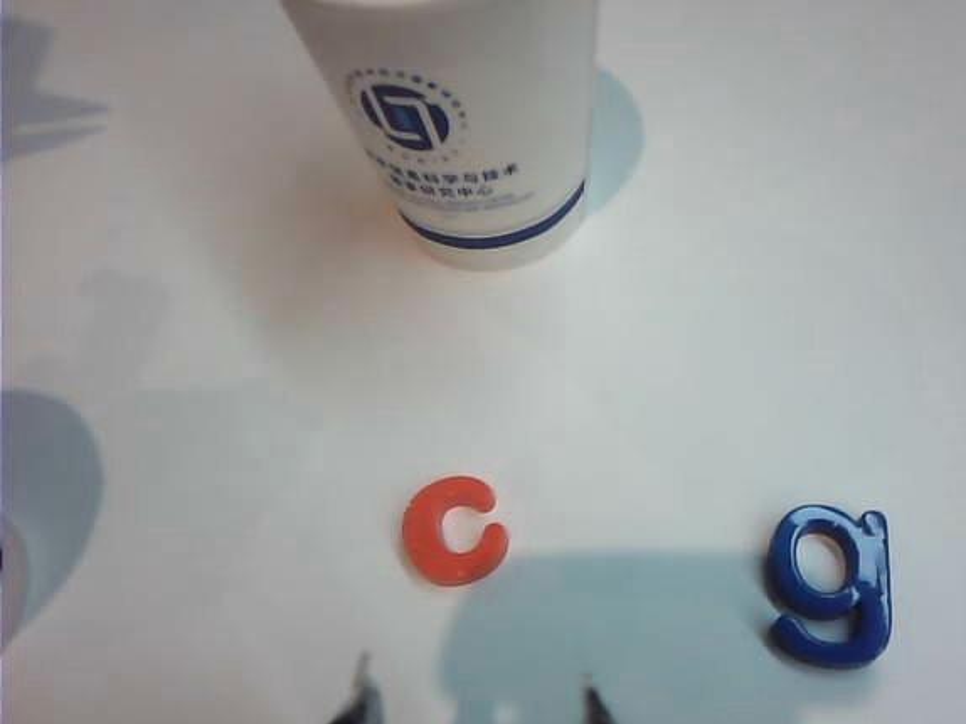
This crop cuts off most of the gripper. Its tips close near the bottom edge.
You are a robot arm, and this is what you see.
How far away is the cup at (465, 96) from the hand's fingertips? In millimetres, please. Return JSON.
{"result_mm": 109}
